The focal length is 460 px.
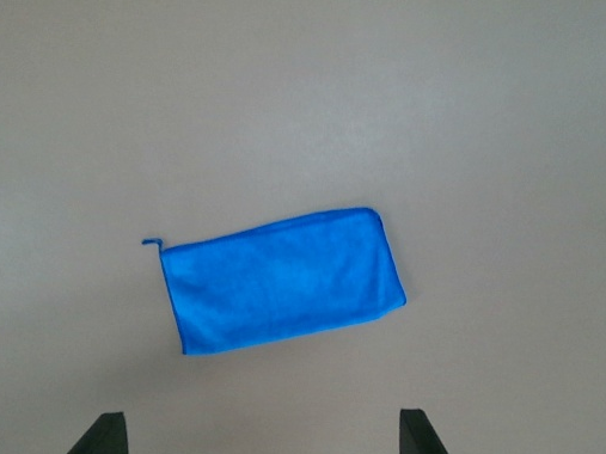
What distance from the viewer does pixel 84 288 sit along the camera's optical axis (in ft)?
1.942

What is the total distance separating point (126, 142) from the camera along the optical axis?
1.904 feet

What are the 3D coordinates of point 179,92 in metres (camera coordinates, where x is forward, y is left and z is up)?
(0.578, 0.153, 0.166)

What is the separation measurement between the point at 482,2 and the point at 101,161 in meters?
0.512

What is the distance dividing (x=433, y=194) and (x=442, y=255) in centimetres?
8.0

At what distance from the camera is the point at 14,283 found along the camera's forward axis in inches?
23.17

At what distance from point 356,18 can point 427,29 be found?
0.088m

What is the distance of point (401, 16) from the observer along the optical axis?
58.0 centimetres

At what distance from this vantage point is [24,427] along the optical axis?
0.602 metres

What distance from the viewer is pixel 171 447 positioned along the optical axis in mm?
612

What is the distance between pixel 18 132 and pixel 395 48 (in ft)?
1.577

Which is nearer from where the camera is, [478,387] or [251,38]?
[251,38]

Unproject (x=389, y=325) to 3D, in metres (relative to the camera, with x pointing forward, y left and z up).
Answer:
(0.609, -0.114, -0.131)

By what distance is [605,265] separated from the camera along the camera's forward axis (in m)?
0.612

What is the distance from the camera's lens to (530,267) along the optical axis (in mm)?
609

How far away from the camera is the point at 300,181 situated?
591 millimetres

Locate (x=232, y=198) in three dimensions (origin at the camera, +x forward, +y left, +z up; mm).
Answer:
(590, 90, 35)

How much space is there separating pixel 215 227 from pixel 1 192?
275mm

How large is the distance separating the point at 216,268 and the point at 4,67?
36.0 cm
